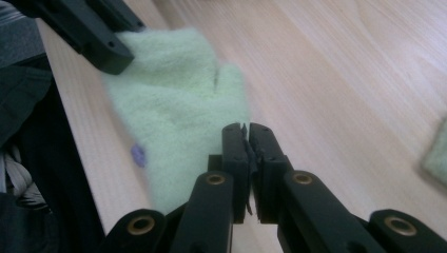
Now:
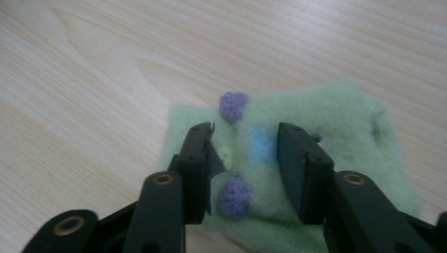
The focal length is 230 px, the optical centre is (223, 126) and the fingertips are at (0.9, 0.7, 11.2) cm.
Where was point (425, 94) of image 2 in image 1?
out of view
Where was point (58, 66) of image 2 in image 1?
[351, 35]
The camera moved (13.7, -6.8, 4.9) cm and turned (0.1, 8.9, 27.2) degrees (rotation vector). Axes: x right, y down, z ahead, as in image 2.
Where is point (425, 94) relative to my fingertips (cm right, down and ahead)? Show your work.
Match in image 1: out of view, so can't triangulate
Depth ≈ 13.4 cm
Right of the camera = (x − centre x) × depth ÷ focal length = (425 − 223) × 13.4 ÷ 230 = 11.8 cm
Down from the camera = (y − centre y) × depth ÷ focal length = (94 − 126) × 13.4 ÷ 230 = -1.9 cm
Offset = (right, down, depth) − fingertips = (11.8, -1.9, 13.4) − (0.9, 0.7, 11.2) = (10.9, -2.6, 2.2) cm
Would closing now pinch that exact spot? no
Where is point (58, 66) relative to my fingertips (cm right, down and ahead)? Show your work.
Match in image 1: (351, 35)
Lens distortion: small
Without the rotation = (351, 35) rotated by (-0.1, -8.9, -27.2) degrees = (258, 3)
Parallax in x = 258 − 58 = 200 px
Pixels from centre = 258 − 223 = 35 px
Depth = (focal length × move right − pixels from centre × move ahead) ÷ parallax = (230 × 13.7 − 35 × 4.9) ÷ 200 = (3151 − 171.5) ÷ 200 = 2979.5 ÷ 200 = 14.9 cm
Right of the camera = (x − centre x) × depth ÷ focal length = (58 − 223) × 14.9 ÷ 230 = -10.7 cm
Down from the camera = (y − centre y) × depth ÷ focal length = (66 − 126) × 14.9 ÷ 230 = -3.9 cm
Offset = (right, down, depth) − fingertips = (-10.7, -3.9, 14.9) − (0.9, 0.7, 11.2) = (-11.6, -4.6, 3.7) cm
Would closing now pinch that exact spot? no
